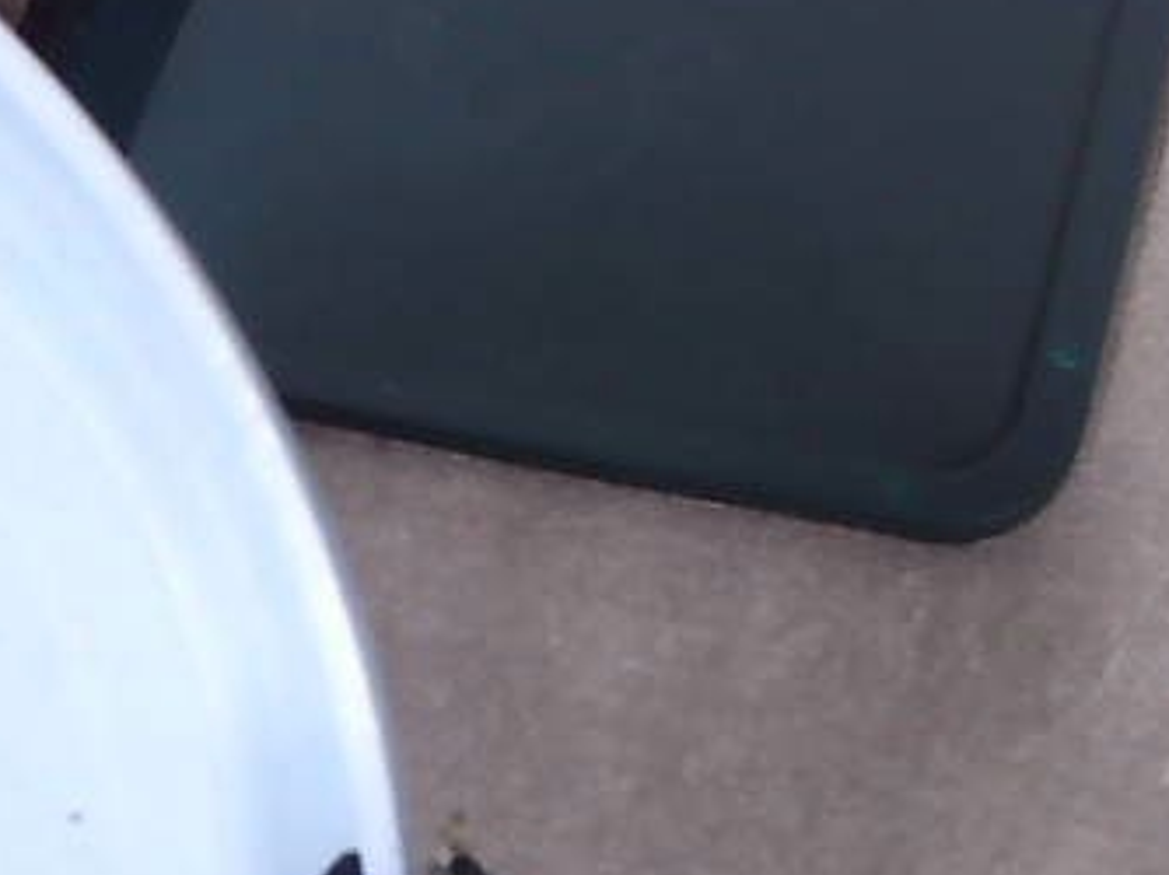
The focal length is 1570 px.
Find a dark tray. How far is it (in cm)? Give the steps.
Location: (649, 148)
Opposite edges: (35, 2), (1133, 208)
Size in the image = √((1133 − 35)² + (208 − 2)²) = 1117 px
Physical size ≈ 26.8 cm
Distance = focal length × physical size ÷ size in the image = 1570 × 26.8 ÷ 1117 = 37.7 cm
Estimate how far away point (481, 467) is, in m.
0.34
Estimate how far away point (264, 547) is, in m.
0.14
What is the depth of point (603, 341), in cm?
33.8
